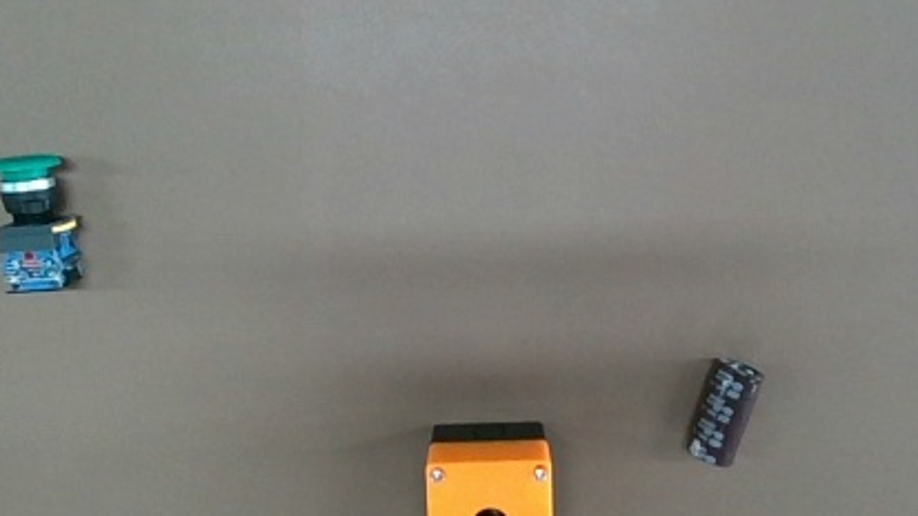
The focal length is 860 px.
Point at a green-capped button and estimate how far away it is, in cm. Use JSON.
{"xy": [36, 225], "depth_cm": 49.4}
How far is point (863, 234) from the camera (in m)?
0.535
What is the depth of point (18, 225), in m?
0.493
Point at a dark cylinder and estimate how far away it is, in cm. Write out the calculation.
Position in the image: (727, 410)
Opposite edges: (705, 461), (741, 360)
Apparent size = √((741 − 705)² + (461 − 360)²) = 107 px
Physical size ≈ 6.6 cm
Depth = focal length × physical size / apparent size = 860 × 6.6 / 107 = 53.0 cm
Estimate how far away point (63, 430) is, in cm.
54.4
